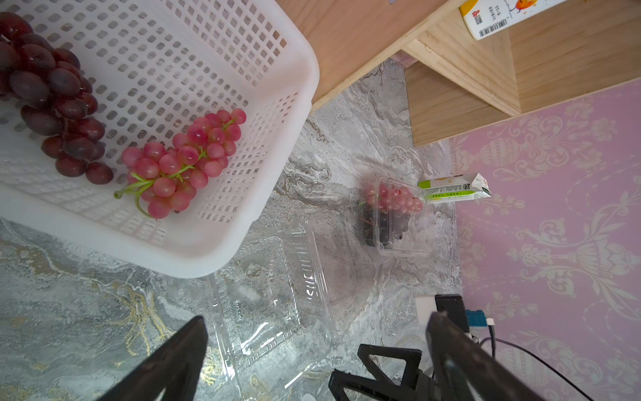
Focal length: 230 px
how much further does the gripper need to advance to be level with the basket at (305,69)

about 23.8 centimeters

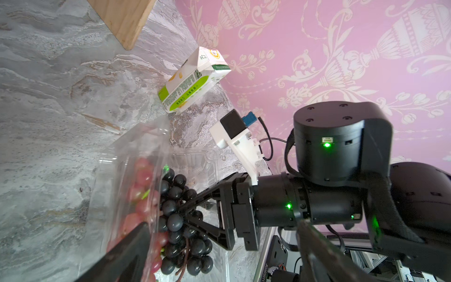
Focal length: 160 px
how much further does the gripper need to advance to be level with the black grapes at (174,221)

about 7.5 centimeters

